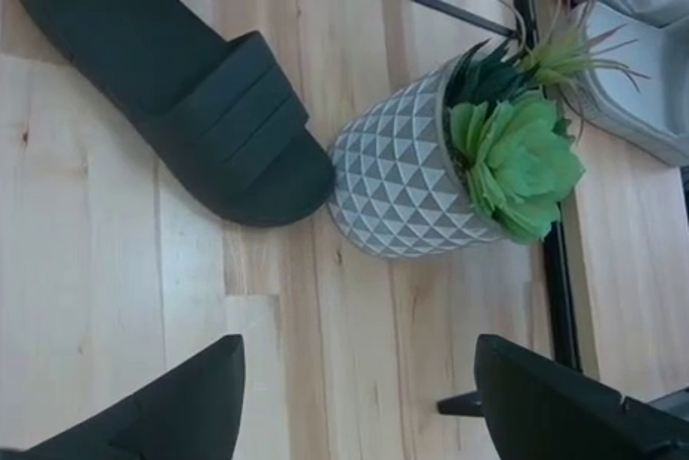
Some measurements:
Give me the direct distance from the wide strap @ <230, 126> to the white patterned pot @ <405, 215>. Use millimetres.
about 133 mm

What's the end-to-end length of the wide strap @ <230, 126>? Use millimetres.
about 96 mm

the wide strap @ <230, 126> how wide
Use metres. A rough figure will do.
about 0.06 m

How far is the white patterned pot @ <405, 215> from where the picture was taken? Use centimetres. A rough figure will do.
about 34 cm

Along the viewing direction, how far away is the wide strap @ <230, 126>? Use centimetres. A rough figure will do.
about 29 cm

